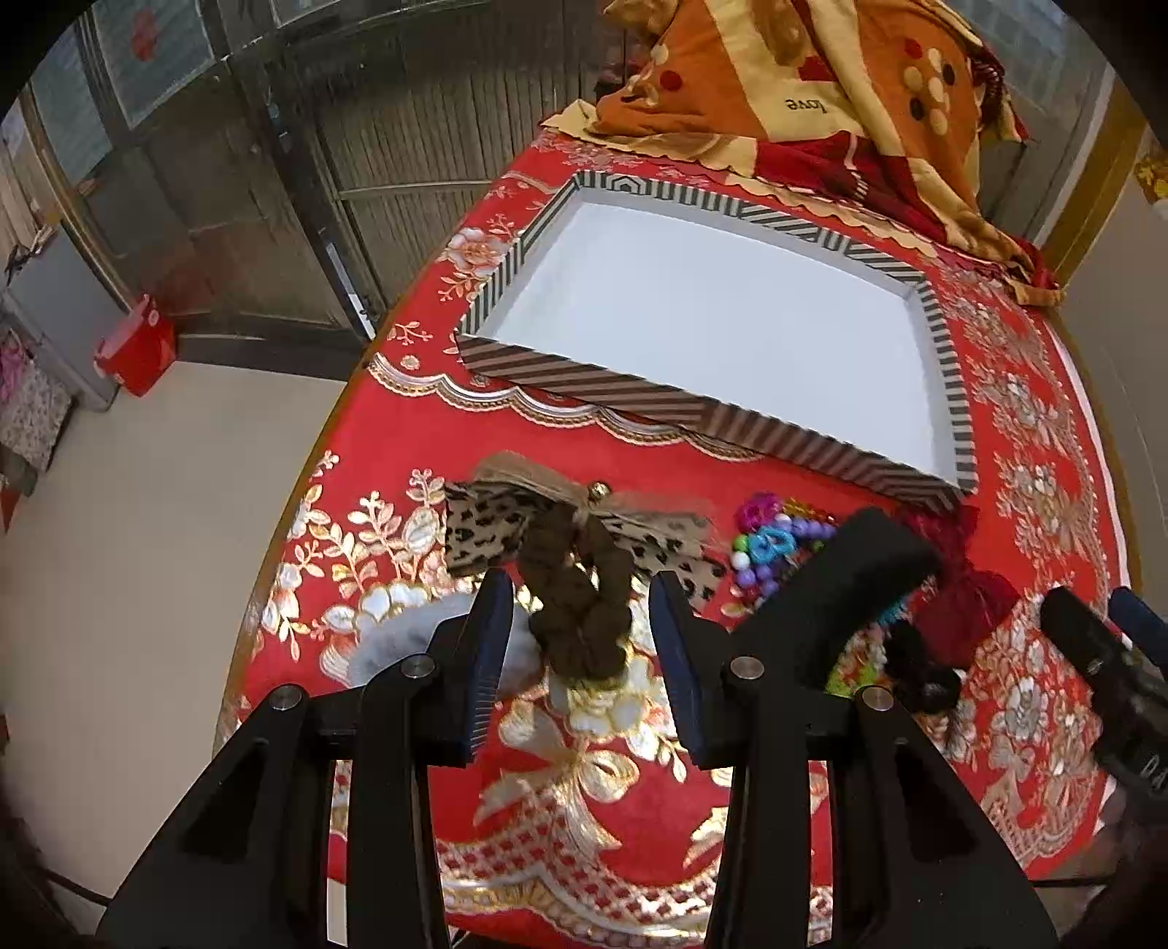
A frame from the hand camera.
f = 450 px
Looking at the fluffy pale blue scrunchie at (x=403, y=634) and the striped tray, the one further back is the striped tray.
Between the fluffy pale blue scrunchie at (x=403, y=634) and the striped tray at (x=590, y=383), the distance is 15.8 cm.
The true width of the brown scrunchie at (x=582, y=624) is 4.5 cm.
